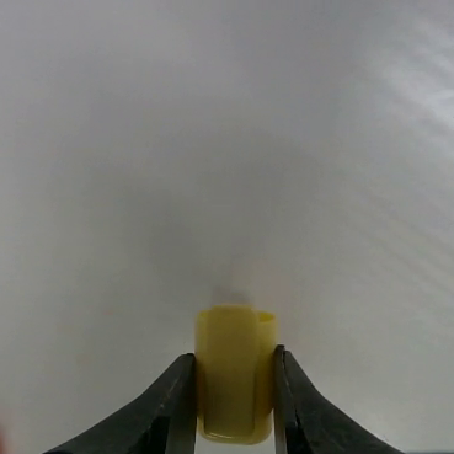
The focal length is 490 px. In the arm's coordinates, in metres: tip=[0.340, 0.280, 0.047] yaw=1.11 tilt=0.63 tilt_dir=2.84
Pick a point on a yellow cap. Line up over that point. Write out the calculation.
Yellow cap: at (235, 335)
Going straight down, the gripper lands at: (236, 361)
Offset right in the picture ~ 0.001 m
Offset up in the picture ~ 0.013 m
Picture right, in the arm's axes = (cos(yaw), sin(yaw)) = (cos(1.11), sin(1.11)) = (0.445, 0.896)
Picture up, in the arm's axes = (-sin(yaw), cos(yaw)) = (-0.896, 0.445)
Move = offset right * picture right + offset up * picture up = 0.001 * (0.445, 0.896) + 0.013 * (-0.896, 0.445) = (-0.011, 0.007) m
New position = tip + move = (0.340, 0.280) + (-0.011, 0.007) = (0.329, 0.287) m
Distance to move = sqrt((-0.011)**2 + 0.007**2) = 0.013 m
Already lined up (within 0.02 m)? 0.013 < 0.02, so yes
